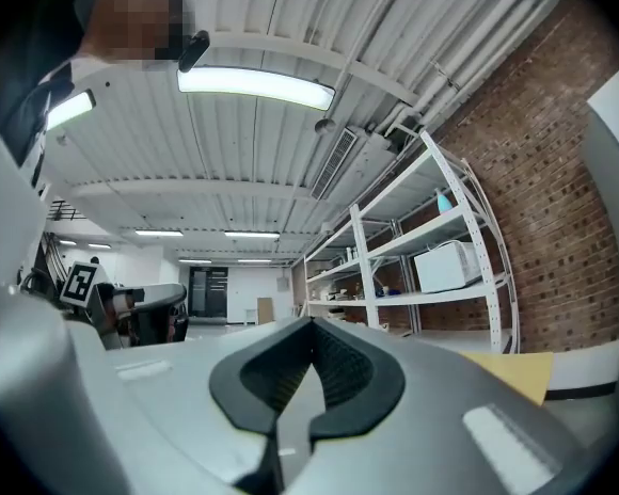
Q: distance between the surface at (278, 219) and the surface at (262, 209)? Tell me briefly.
It's about 0.51 m.

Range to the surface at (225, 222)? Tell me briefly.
Roughly 3.46 m.

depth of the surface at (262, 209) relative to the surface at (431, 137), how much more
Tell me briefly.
Close to 1.88 m.

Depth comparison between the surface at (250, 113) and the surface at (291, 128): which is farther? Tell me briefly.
The surface at (291, 128) is further away.

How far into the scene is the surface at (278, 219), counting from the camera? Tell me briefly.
Depth: 3.52 m.

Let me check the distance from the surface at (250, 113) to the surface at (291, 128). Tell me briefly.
It's about 0.48 m.

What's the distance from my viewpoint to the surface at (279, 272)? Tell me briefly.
That's 6.39 m.

